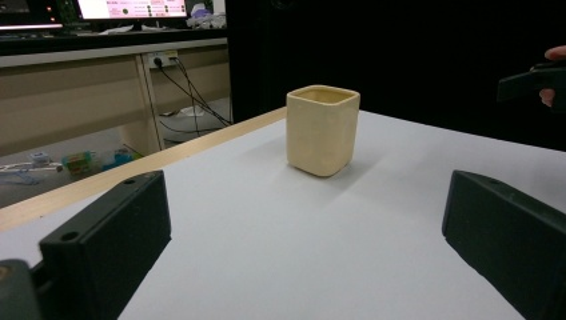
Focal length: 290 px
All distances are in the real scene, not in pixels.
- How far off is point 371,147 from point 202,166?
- 11.4 inches
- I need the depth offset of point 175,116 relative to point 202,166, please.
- 85.6 inches
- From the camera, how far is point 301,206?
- 14.1 inches
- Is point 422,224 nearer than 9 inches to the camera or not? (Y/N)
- N
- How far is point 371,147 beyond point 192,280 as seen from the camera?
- 9.8 inches
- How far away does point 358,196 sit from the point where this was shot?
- 14.8 inches
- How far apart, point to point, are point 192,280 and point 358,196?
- 8.7 inches
